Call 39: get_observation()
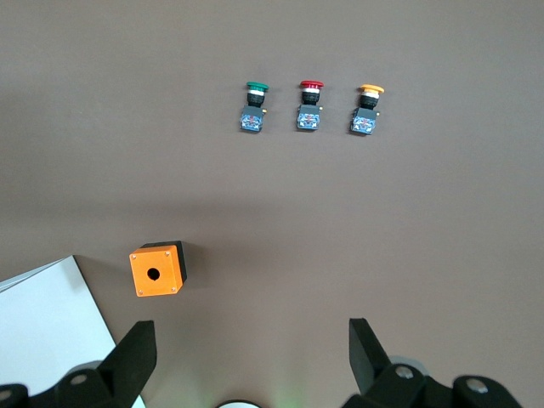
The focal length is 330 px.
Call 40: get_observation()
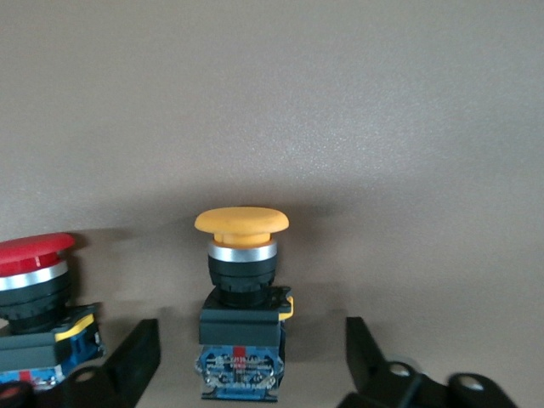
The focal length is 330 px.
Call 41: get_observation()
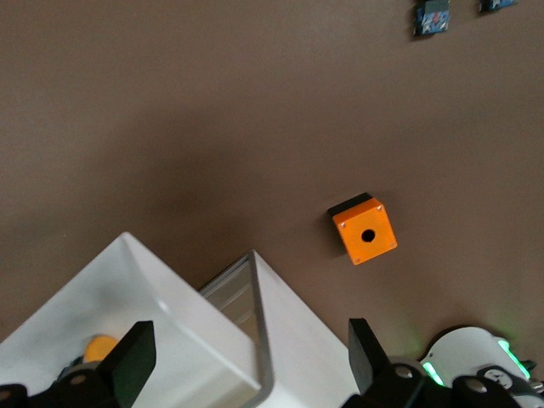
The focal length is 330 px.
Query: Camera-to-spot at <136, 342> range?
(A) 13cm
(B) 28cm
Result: (A)
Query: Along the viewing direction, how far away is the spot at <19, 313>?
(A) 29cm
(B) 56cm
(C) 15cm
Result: (B)
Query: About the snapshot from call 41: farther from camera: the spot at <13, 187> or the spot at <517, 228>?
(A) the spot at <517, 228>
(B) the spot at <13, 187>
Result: (A)
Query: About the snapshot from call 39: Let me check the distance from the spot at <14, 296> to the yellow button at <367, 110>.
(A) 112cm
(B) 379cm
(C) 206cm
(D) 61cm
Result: (D)
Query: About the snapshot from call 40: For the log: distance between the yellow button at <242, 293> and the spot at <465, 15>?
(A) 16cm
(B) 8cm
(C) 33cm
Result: (A)
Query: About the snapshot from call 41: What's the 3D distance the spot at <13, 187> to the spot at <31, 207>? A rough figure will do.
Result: 4cm
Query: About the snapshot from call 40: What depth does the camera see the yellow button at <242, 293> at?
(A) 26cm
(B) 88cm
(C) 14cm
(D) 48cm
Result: (C)
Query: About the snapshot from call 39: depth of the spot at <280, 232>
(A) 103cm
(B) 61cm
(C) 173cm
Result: (B)
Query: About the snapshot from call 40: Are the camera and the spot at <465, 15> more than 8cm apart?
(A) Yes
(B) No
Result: (A)
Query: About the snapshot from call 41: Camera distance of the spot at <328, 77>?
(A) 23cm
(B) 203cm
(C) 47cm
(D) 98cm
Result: (C)
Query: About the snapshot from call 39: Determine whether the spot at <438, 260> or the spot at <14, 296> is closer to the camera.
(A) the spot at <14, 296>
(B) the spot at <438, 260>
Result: (A)
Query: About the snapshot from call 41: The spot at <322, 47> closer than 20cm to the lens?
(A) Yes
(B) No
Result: (B)
